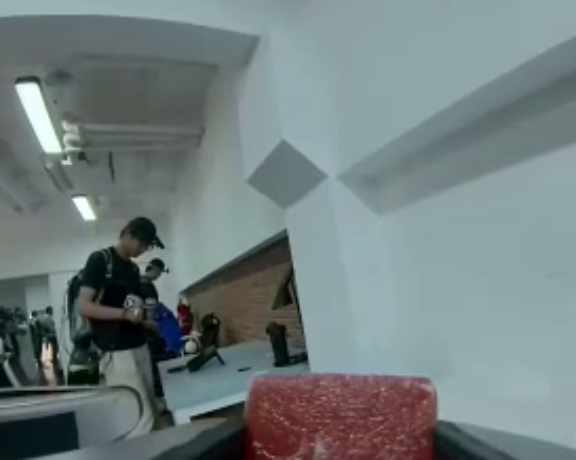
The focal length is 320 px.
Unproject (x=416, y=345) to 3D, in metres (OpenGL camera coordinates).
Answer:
(0.424, -0.385, -0.962)

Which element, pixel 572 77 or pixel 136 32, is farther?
pixel 136 32

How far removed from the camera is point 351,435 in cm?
8.7

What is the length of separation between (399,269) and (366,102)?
0.550 metres

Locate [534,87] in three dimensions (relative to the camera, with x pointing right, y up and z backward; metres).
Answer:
(0.535, 0.340, -0.561)

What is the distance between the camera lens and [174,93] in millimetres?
2942

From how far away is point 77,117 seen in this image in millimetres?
2943

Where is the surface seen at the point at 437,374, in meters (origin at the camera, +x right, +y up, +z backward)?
(0.469, -0.462, -0.878)

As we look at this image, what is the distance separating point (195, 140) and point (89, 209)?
258.8cm

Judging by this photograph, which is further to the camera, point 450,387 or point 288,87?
point 288,87

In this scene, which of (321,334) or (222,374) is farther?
(222,374)

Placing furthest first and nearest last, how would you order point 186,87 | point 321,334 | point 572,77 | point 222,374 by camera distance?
point 186,87
point 222,374
point 321,334
point 572,77

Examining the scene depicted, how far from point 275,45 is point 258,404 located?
4.127 feet

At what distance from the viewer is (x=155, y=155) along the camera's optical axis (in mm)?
3752

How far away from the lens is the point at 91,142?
111.08 inches

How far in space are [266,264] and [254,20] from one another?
1.415m

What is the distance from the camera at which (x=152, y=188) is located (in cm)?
470.4

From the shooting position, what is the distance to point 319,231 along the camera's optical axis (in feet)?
3.762

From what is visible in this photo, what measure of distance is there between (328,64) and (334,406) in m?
1.182

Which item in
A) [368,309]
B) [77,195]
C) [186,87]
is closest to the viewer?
[368,309]

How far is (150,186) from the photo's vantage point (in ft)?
15.183

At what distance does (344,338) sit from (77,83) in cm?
301.7

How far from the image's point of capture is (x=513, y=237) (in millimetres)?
654
